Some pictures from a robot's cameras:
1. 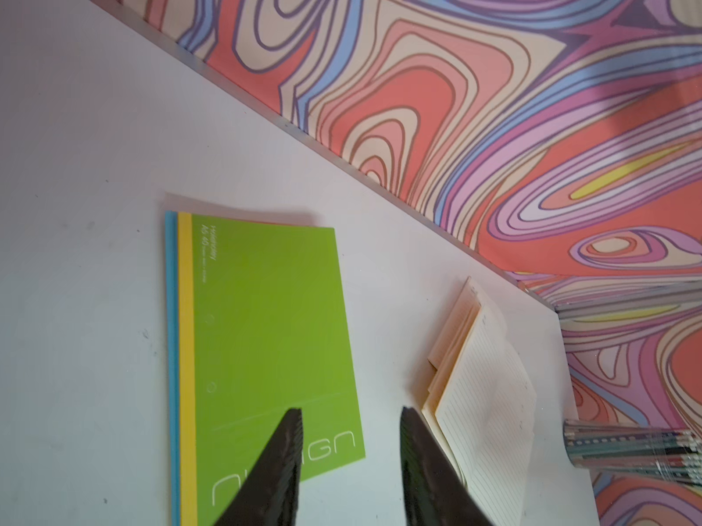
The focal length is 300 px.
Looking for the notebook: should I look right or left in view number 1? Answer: right
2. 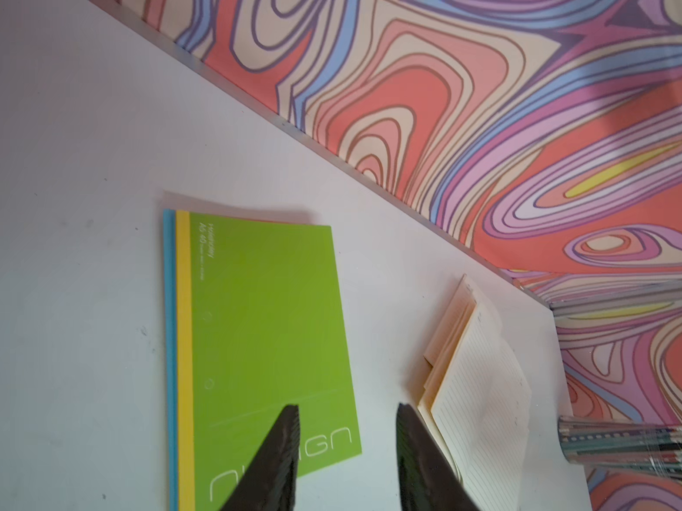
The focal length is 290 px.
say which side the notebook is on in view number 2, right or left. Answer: right
